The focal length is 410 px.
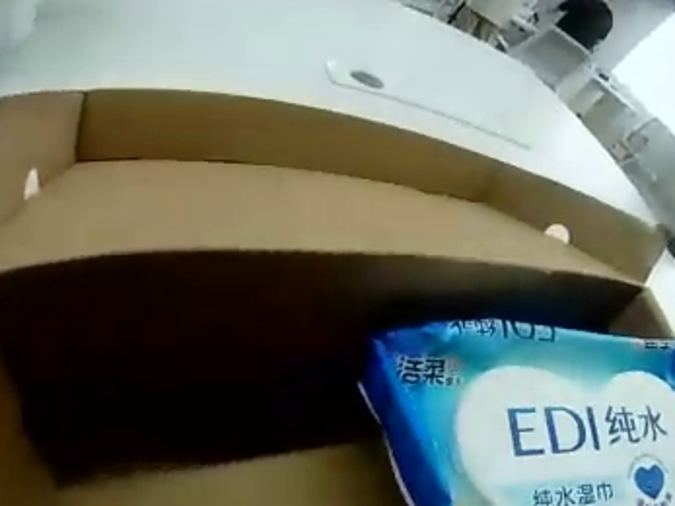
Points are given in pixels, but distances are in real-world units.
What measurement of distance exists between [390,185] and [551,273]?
0.138m

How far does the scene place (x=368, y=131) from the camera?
0.838ft

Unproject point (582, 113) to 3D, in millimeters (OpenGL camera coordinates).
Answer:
(2631, 1793, -3967)

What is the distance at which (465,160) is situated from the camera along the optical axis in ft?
0.957

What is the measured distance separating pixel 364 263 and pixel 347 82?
1.135 ft

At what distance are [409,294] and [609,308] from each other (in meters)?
0.137

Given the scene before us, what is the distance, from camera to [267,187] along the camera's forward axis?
177 mm

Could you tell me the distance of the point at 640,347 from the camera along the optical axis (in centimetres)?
13.7

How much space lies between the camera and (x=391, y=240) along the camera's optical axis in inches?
4.86

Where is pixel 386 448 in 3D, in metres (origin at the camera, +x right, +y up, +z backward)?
(0.019, -0.084, -0.163)

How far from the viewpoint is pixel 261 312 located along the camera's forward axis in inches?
4.43

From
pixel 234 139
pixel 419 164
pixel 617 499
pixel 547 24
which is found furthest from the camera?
pixel 547 24

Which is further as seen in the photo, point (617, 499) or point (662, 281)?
point (662, 281)

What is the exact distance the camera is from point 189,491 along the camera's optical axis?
0.416 feet

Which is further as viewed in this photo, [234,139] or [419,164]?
[419,164]

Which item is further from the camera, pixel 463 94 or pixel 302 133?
pixel 463 94

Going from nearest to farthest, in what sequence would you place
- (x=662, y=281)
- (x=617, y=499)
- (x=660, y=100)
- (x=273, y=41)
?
(x=617, y=499), (x=273, y=41), (x=662, y=281), (x=660, y=100)

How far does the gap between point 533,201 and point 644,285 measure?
0.357 ft

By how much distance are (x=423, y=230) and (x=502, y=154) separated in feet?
1.160

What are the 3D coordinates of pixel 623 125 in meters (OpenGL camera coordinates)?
(2.926, 1.623, -3.573)

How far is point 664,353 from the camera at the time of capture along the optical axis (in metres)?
0.136

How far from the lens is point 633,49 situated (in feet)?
12.317

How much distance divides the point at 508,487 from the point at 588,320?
0.127m
